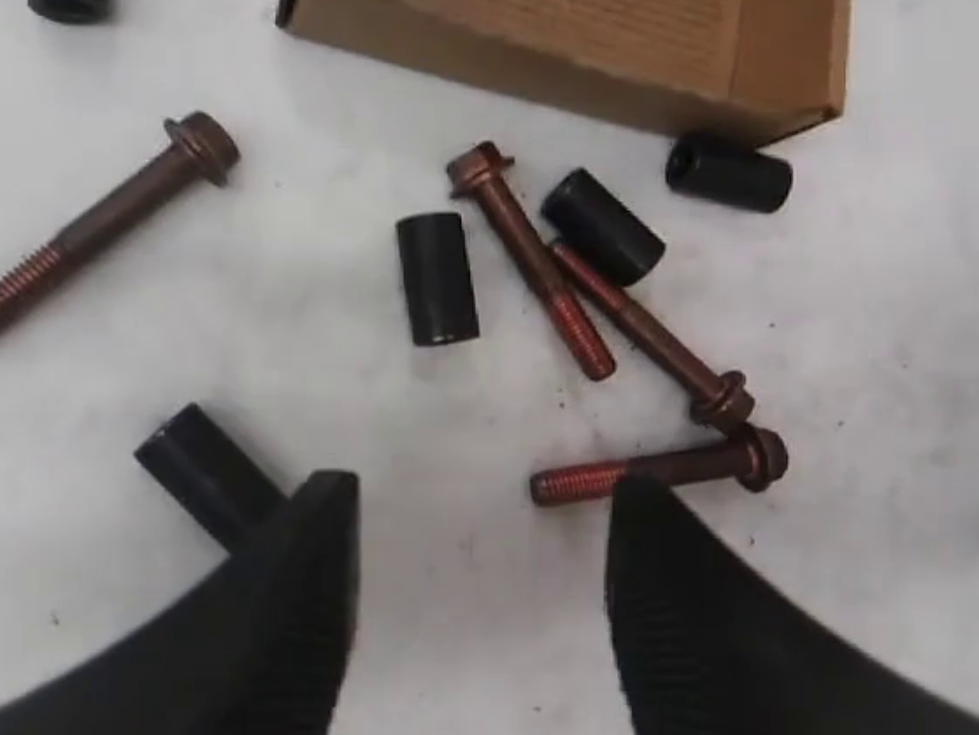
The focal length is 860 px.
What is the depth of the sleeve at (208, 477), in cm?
18.9
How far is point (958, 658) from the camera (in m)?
0.275
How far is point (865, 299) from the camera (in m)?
0.286
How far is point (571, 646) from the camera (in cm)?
23.3
